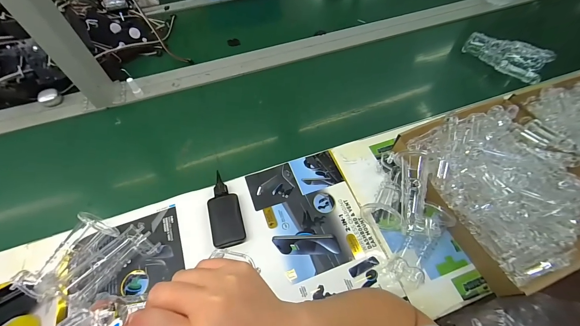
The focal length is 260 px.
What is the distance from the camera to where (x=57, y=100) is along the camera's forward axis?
0.64m

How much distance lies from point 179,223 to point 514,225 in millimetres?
543

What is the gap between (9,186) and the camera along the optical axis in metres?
0.59

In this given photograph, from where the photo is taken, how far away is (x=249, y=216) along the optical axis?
1.569 ft

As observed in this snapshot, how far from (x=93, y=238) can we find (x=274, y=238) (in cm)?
30.7

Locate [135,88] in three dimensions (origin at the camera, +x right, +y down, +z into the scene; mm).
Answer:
(-380, -184, 640)

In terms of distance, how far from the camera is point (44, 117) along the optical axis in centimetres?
61.7

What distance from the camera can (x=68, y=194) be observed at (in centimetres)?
63.4

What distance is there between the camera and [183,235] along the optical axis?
1.511ft

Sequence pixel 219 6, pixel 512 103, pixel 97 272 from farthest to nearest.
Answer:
1. pixel 219 6
2. pixel 512 103
3. pixel 97 272

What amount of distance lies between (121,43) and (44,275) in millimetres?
607

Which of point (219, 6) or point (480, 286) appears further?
point (219, 6)

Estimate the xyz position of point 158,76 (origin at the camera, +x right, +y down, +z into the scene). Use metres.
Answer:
(-0.354, -0.234, 0.702)

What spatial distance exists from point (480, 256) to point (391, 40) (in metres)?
0.63

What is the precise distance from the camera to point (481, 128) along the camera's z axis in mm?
515

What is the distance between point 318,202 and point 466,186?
0.26 m

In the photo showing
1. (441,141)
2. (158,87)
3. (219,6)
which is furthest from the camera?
(219,6)

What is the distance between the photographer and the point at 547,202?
1.348ft

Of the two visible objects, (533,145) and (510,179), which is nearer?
(510,179)

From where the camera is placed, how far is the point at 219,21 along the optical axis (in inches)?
35.97

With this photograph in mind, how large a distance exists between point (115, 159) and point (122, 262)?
33.2 centimetres

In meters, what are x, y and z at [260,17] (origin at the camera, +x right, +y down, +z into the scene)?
(-0.114, -0.556, 1.000)

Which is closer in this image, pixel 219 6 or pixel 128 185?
pixel 128 185
